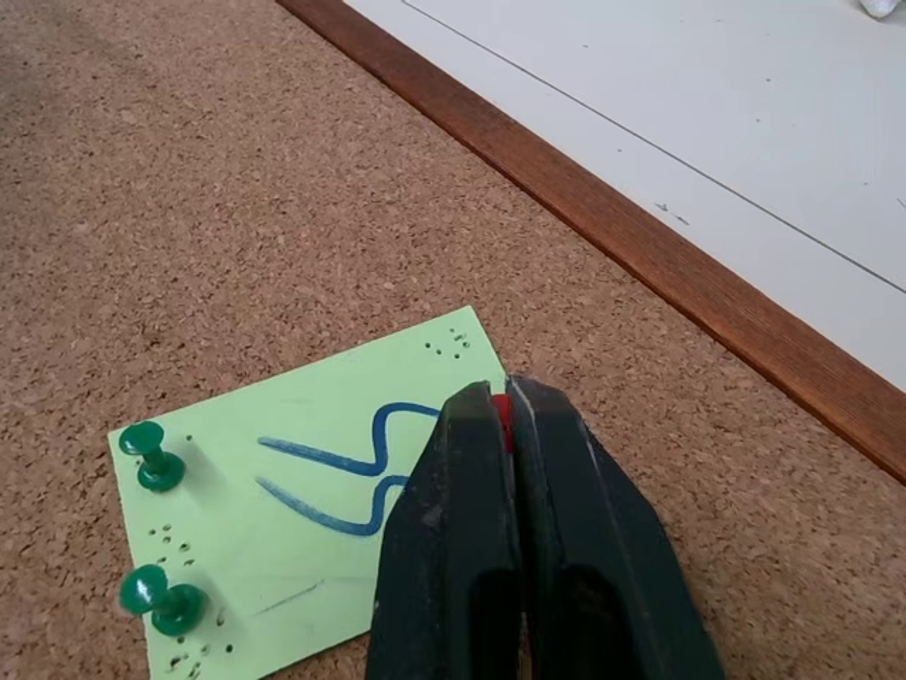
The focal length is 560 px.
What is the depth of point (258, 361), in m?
0.117
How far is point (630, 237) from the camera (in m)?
0.139
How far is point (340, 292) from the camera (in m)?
0.128
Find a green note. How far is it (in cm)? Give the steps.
Location: (285, 539)
Edges: (274, 377), (364, 632)
Apparent size = √((364 - 274)² + (632 - 377)²) = 270 px
Physical size ≈ 5.1 cm
Depth = focal length × physical size / apparent size = 560 × 5.1 / 270 = 10.6 cm
